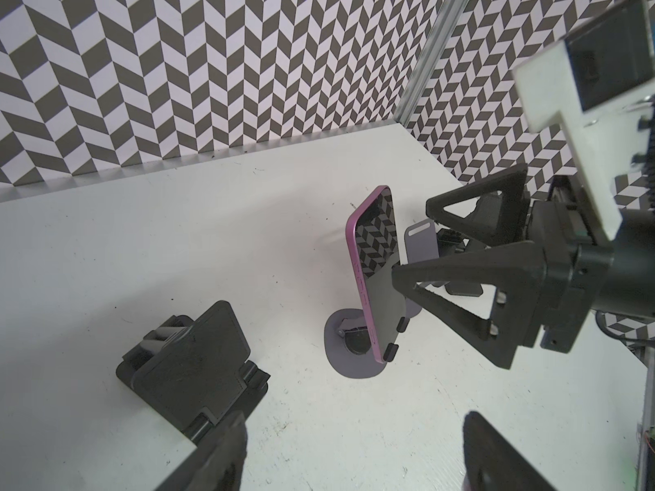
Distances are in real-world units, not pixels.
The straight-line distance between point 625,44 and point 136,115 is 17.6 in.
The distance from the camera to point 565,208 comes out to 5.7 in.
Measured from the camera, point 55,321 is 10.5 in away.
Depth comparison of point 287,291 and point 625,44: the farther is point 287,291.
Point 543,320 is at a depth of 5.4 in.
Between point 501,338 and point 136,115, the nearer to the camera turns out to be point 501,338.
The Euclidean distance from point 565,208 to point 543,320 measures 2.3 in.
